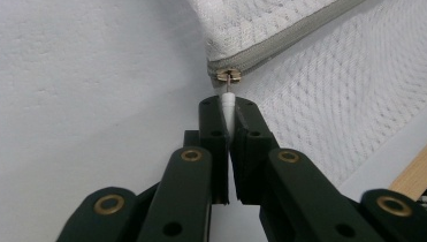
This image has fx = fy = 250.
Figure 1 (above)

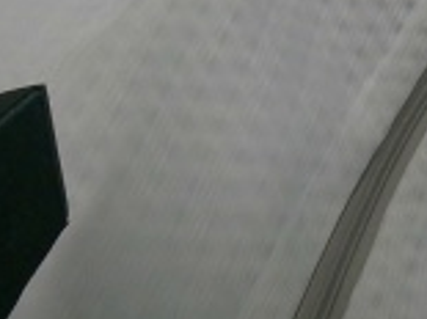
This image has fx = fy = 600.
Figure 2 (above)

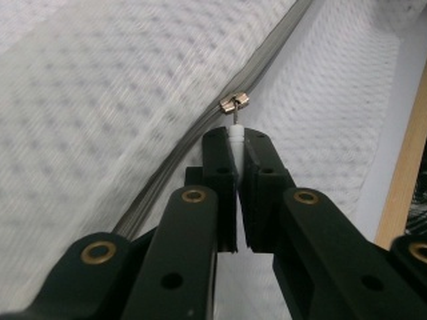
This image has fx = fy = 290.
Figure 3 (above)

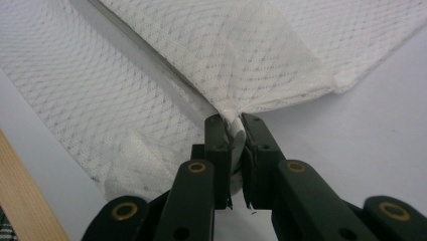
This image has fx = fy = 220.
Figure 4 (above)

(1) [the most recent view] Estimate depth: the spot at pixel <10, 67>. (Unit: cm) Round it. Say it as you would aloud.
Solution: seventeen centimetres
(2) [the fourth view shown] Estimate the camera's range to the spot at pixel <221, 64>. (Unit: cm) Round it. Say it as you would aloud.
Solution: eleven centimetres
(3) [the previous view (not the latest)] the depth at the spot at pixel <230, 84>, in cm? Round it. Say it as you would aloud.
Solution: fourteen centimetres
